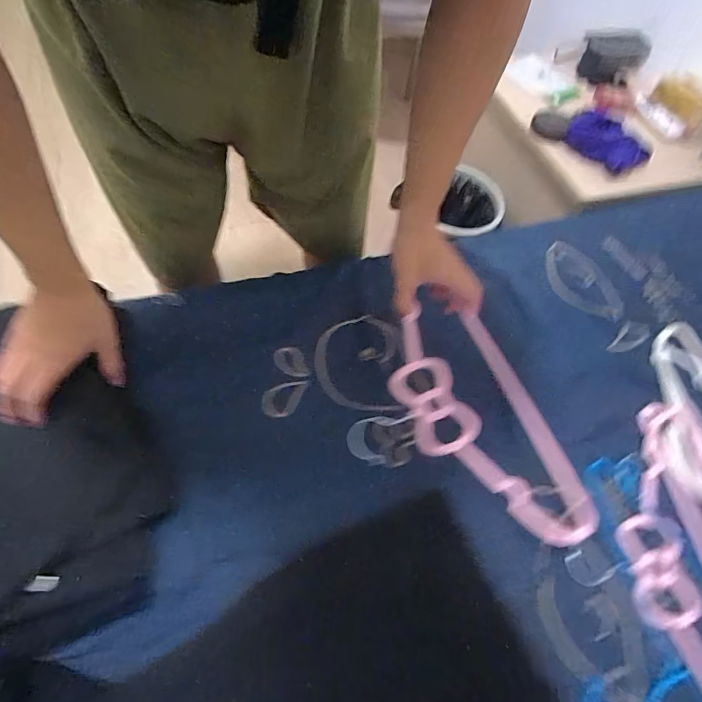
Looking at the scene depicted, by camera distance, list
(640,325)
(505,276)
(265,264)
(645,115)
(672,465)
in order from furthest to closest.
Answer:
(265,264) > (645,115) > (505,276) > (640,325) > (672,465)

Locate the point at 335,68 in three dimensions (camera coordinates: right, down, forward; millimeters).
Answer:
(-17, -314, 476)

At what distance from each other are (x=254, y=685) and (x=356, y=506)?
0.638 ft

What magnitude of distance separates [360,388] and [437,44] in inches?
14.88

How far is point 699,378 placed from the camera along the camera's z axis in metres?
0.60

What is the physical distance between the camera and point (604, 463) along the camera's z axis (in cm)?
53.6

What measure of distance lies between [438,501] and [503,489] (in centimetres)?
7.9

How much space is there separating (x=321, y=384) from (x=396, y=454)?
0.13 metres

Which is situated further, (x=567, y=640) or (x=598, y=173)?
(x=598, y=173)

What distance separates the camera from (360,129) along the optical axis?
544 millimetres

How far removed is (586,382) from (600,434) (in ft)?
0.26

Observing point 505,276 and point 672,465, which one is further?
point 505,276

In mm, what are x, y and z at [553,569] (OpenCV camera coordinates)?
(226, 244, 477)

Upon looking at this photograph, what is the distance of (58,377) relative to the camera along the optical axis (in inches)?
17.51

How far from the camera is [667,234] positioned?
817 millimetres

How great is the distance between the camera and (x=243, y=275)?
125.4cm

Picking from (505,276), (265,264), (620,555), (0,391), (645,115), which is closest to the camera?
(0,391)

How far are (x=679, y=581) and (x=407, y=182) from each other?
52.5 centimetres

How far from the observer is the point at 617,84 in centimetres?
89.2

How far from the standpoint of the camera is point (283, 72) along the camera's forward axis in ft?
1.49

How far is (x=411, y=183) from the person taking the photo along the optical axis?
18.24 inches

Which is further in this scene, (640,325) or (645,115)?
(645,115)

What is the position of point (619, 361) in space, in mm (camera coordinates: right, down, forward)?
(380, 15, 604)
